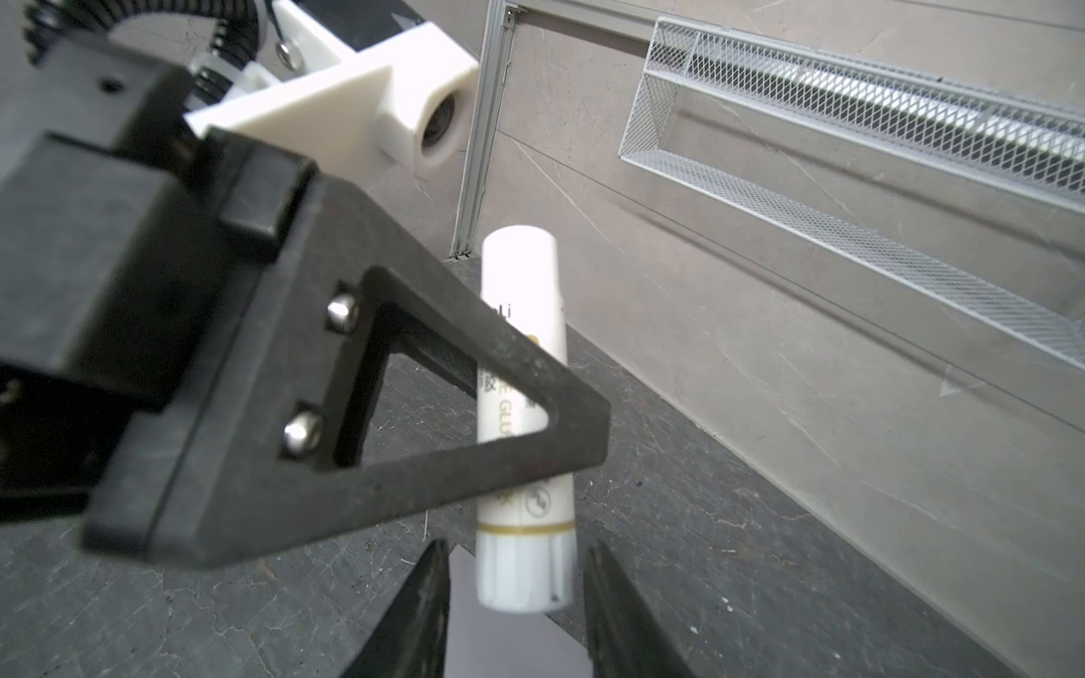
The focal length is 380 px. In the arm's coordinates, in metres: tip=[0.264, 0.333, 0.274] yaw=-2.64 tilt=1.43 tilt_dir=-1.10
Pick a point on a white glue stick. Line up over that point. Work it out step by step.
White glue stick: at (520, 276)
Where the gripper would land: (514, 556)
Offset right in the image ≈ -0.011 m
Offset up in the image ≈ 0.047 m
Image right, in the arm's axes = (cos(yaw), sin(yaw)) = (cos(-2.64), sin(-2.64)) = (-0.877, -0.481)
Image up, in the arm's axes = (-sin(yaw), cos(yaw)) = (0.481, -0.877)
Move = offset right × image right + offset up × image up = -0.011 × (-0.877, -0.481) + 0.047 × (0.481, -0.877) = (0.032, -0.036) m
New position = tip + move = (0.264, 0.333) + (0.032, -0.036) = (0.296, 0.297) m
Distance to move = √(0.032² + (-0.036)²) = 0.048 m
Already lined up (within 0.02 m)? 0.048 ≥ 0.02, so no
